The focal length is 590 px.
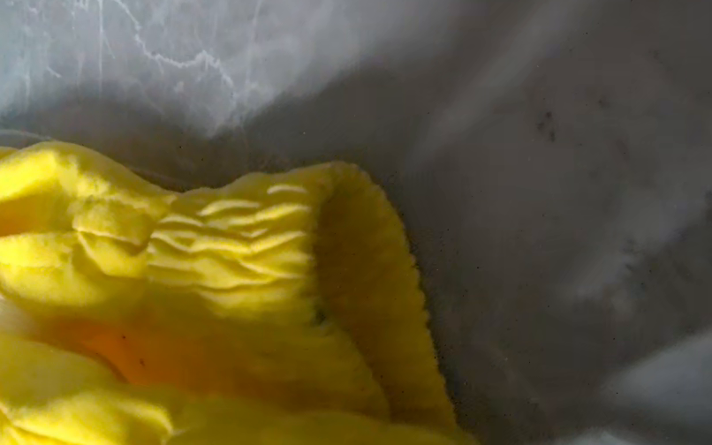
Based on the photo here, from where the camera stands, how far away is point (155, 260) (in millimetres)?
124

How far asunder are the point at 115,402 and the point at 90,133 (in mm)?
92

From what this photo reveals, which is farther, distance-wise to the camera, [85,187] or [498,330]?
[85,187]

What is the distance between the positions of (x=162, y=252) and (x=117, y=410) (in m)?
0.033

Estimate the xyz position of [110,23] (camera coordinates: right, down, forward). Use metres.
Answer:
(-0.069, -0.053, 0.163)

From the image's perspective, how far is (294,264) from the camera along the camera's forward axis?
106mm

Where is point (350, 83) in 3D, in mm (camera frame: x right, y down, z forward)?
(-1, -26, 117)

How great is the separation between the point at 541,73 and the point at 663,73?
1.7cm

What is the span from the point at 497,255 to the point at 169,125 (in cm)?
9.6

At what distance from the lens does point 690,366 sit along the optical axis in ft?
0.302

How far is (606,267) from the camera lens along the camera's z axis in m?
0.096

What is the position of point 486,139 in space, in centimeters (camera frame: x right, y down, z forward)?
(2.2, -1.4, 10.3)

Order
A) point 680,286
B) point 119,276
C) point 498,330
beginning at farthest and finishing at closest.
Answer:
point 119,276, point 498,330, point 680,286

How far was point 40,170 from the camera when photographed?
16.6 cm

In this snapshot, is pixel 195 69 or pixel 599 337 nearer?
pixel 599 337

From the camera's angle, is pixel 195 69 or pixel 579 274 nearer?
pixel 579 274

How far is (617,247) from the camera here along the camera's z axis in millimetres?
94

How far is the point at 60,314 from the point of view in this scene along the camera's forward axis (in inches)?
6.07

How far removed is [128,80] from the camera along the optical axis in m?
0.165

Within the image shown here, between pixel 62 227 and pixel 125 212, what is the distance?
0.033 m

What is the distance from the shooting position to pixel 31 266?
157 millimetres

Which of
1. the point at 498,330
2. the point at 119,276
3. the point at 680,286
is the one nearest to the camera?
the point at 680,286

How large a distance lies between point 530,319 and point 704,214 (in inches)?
1.26
